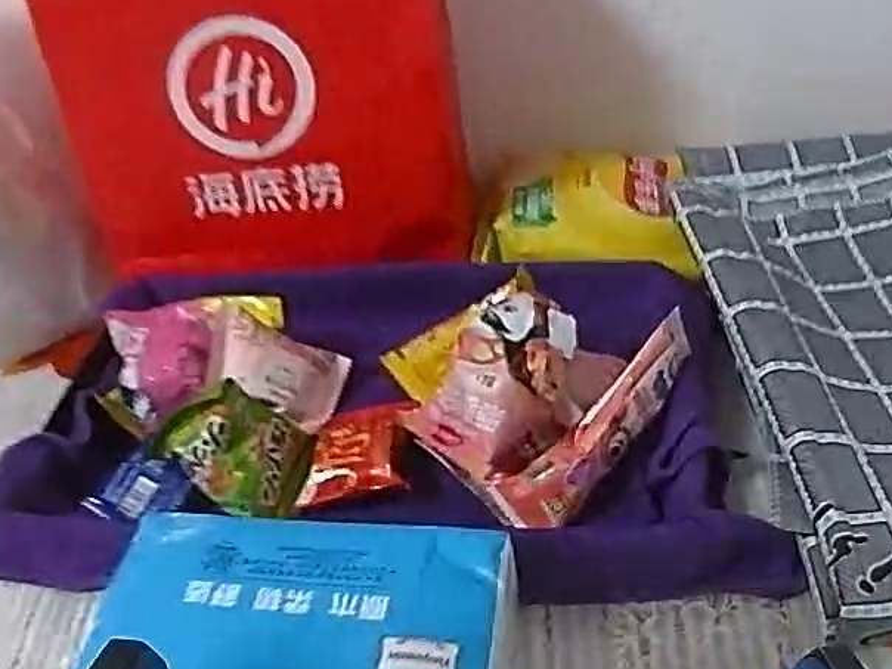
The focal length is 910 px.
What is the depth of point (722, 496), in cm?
39.2
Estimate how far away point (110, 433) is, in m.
0.448
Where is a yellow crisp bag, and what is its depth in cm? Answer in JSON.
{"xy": [572, 203], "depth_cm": 53.5}
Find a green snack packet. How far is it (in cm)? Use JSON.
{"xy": [242, 449], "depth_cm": 39.6}
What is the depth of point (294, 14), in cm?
42.7
